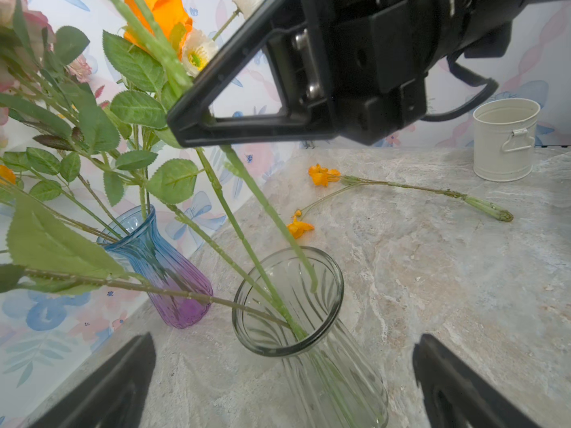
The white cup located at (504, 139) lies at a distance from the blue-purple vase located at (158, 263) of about 64.2cm.
